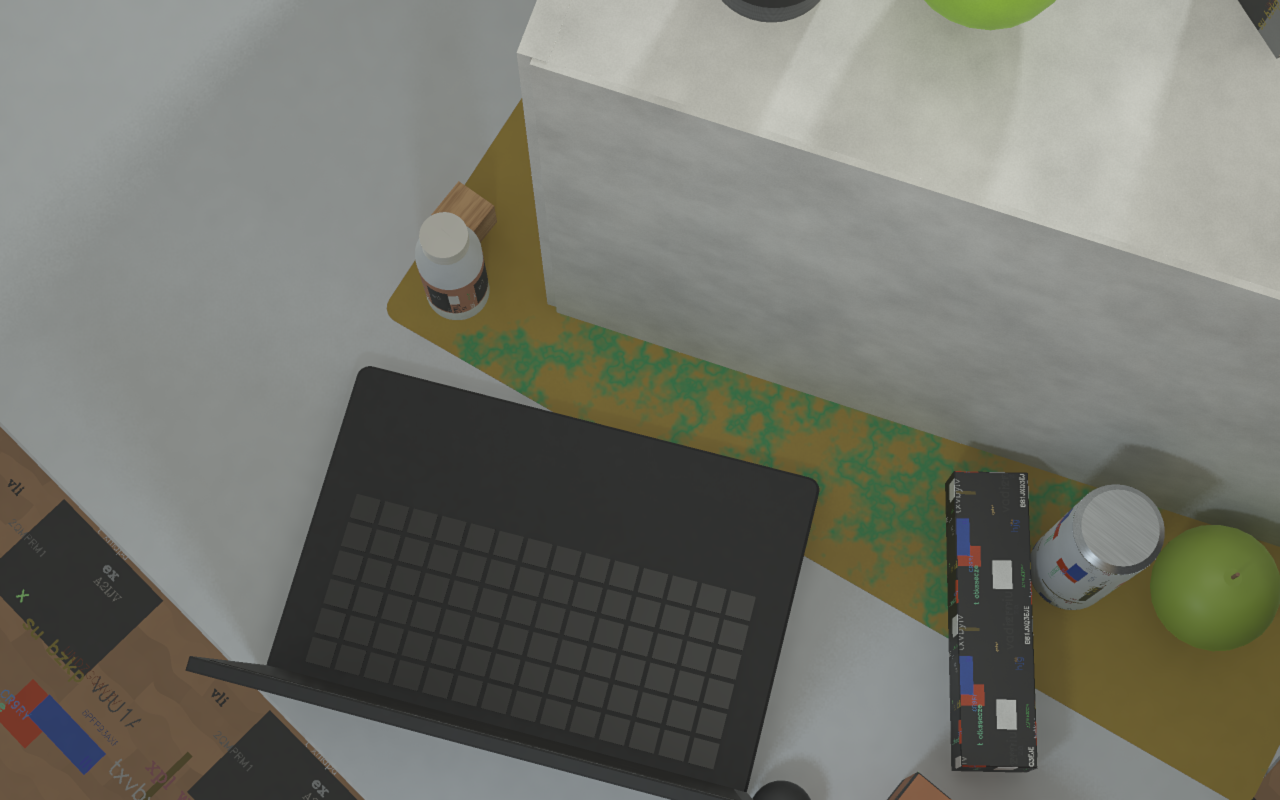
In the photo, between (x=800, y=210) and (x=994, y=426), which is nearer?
(x=800, y=210)

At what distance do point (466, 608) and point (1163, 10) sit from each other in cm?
56.0

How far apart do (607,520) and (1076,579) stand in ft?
0.965

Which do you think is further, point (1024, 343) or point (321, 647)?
point (321, 647)

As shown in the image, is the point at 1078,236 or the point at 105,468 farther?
the point at 105,468

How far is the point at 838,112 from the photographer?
90.0cm

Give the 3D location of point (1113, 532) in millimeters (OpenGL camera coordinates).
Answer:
(272, -76, -1096)

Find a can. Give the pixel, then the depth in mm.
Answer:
[1097, 547], 1093 mm

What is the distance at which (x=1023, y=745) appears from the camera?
116.0cm

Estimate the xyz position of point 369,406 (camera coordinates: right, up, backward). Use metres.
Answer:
(-0.176, -0.004, -1.239)

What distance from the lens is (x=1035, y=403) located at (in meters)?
1.124

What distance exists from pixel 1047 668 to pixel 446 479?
1.315 feet

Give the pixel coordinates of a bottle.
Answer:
[451, 267]

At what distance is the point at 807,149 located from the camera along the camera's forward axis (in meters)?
0.895

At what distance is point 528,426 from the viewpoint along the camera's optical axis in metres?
1.236

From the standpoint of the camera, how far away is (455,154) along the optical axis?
1299 millimetres

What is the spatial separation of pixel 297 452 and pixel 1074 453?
1.630 feet

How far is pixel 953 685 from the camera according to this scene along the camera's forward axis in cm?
118.9

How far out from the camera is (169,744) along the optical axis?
1822mm
